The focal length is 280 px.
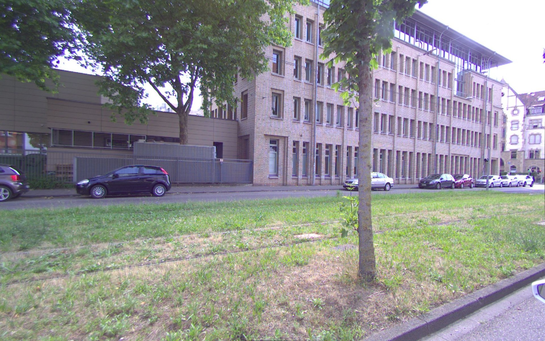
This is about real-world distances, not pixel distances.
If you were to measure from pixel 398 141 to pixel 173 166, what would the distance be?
23.8 meters

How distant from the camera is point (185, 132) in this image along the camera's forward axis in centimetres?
2158

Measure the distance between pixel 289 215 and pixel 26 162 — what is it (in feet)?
60.0

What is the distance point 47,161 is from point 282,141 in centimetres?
1586

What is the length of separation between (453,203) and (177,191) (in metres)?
13.7

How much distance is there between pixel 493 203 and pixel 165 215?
45.4ft

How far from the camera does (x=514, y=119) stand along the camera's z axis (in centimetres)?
6983

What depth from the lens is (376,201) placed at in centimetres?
1163

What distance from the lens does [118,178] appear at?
12646 millimetres

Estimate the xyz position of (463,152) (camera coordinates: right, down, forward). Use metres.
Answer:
(25.87, -2.67, 38.18)

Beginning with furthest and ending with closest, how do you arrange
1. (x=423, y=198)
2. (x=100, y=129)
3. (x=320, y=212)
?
(x=100, y=129) > (x=423, y=198) > (x=320, y=212)

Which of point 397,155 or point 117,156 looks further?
point 397,155

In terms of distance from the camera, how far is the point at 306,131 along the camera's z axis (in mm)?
24030

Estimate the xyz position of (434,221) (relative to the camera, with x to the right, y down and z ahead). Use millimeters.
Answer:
(4593, 1349, 8050)

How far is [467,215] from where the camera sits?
931cm

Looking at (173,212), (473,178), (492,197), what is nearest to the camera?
(173,212)

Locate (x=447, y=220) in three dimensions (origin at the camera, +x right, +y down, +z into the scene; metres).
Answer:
(4.96, 1.33, 7.99)

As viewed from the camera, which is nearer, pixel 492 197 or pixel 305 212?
pixel 305 212

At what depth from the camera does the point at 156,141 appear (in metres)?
17.8

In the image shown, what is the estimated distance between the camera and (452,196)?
15.5 m

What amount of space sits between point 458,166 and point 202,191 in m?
36.9

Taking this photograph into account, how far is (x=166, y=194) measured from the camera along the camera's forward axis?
45.1 ft

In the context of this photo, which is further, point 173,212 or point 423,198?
point 423,198
